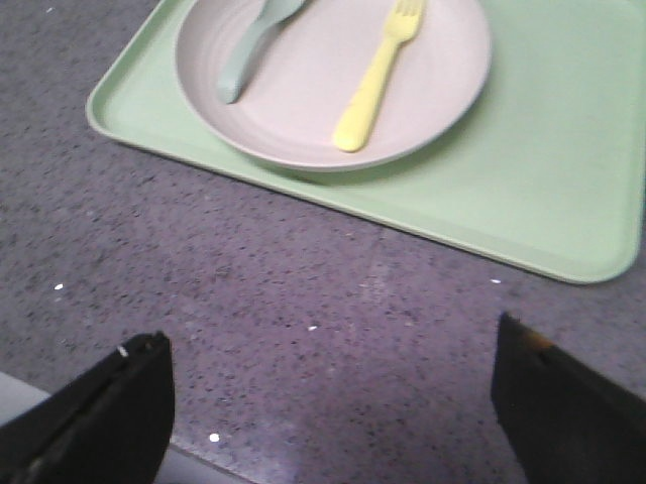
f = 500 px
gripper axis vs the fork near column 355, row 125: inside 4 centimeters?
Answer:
Yep.
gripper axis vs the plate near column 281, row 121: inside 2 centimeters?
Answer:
Nope.
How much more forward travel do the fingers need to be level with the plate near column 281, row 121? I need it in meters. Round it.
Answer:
The forward distance from the fingertips along the tool axis to the plate near column 281, row 121 is 0.27 meters.
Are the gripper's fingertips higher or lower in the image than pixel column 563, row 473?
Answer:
In the image, the gripper's fingertips appear higher than pixel column 563, row 473.
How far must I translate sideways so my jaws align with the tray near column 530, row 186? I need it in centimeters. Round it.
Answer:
For the fingers to line up with the tray near column 530, row 186, the hand should shift 13 centimeters to the right.
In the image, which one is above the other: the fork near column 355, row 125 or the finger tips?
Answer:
In the image, the fork near column 355, row 125 is above the finger tips.
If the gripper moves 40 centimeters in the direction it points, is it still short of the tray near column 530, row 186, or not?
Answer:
Nope.
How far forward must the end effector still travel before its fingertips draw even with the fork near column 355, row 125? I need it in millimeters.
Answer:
Counting only the direction the gripper points, the fork near column 355, row 125 is ahead of the jaw tips by 251 millimeters.
